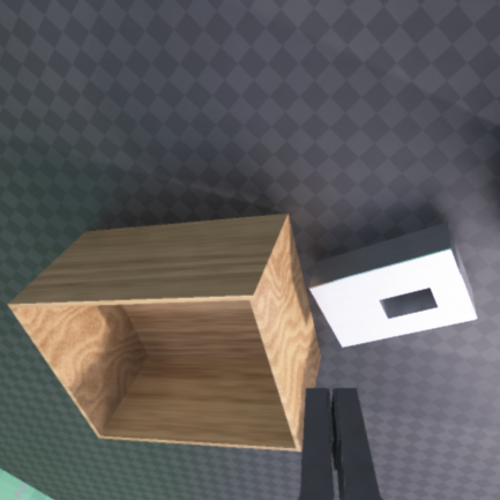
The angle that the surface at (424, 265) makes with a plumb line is 90 degrees.
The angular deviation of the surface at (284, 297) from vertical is 0 degrees.
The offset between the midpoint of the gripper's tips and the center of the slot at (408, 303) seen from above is 53 mm.
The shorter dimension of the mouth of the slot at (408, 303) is 13 mm.
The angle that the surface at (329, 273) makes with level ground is 90 degrees.
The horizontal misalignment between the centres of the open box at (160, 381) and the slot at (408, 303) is 120 mm.
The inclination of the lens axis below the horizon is 53 degrees.
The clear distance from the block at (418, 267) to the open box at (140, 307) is 9 mm.
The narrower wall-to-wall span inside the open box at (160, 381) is 98 mm.
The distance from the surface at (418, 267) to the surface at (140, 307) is 179 mm.
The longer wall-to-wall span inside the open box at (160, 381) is 121 mm.
